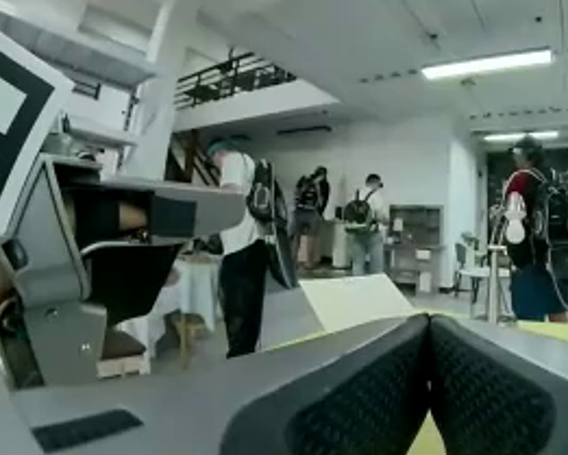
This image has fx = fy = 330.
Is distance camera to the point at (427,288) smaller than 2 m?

no

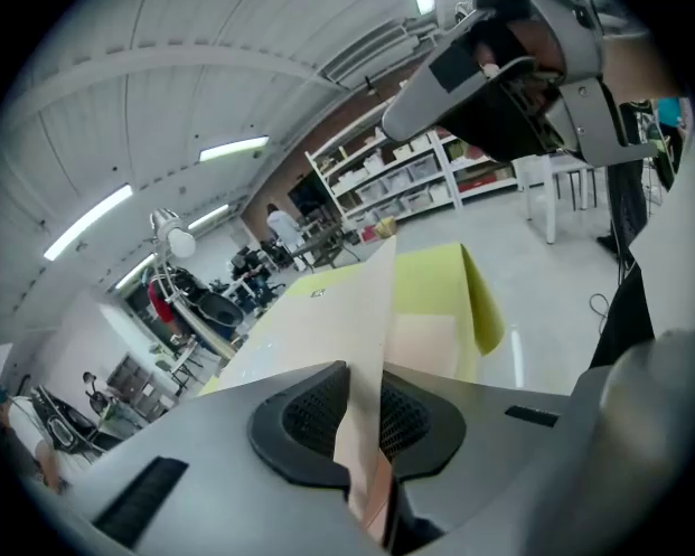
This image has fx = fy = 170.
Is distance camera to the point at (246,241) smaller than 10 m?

yes

